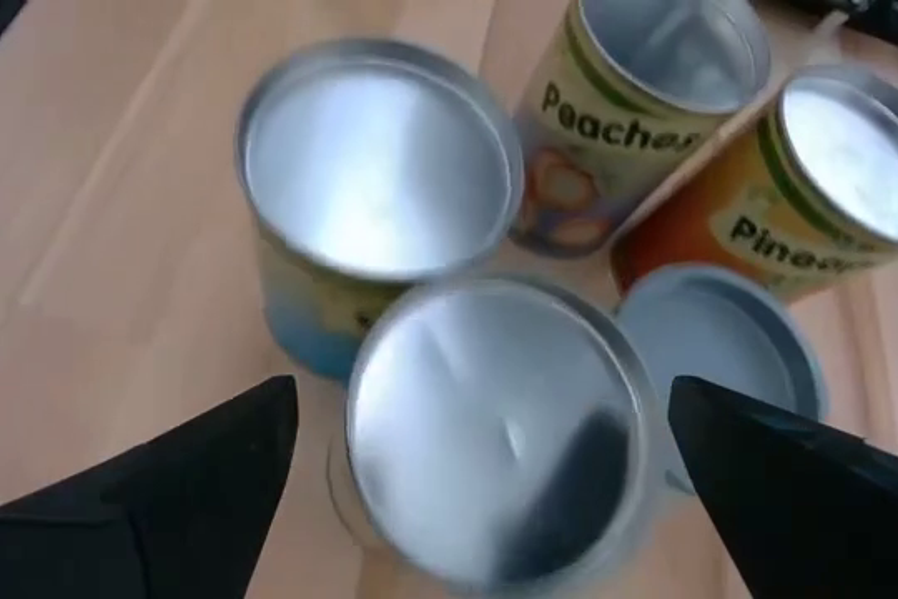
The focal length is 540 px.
Is the shiny round lid seen at <872, 150> left or right of the gripper, and by how much? Round it. Answer in a sentence.
Answer: The TCP must translate sideways to align with the shiny round lid seen at <872, 150>, by 0.12 m to the right.
What's the left-right and up-down distance between where the gripper is pointing and the can seen at <832, 190>? Round it. Answer in a sentence.
Answer: In the plane at right angles to the fingers, the tool must move to align with the can seen at <832, 190> by 0.10 m to the right and 0.03 m up.
How much more forward travel do the fingers need to be level with the grey lid seen at <381, 160>? Round it. Answer in a sentence.
Answer: Only counting the approach direction, the grey lid seen at <381, 160> is forward of the fingertip plane by 0.04 m.
